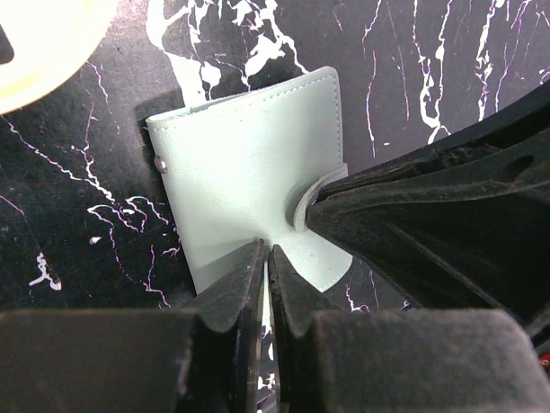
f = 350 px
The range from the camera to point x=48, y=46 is ten centimetres.
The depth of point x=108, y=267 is thirteen centimetres.
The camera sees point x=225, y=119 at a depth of twelve centimetres.
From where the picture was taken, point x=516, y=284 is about ten centimetres away.
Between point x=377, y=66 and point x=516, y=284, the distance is twelve centimetres.
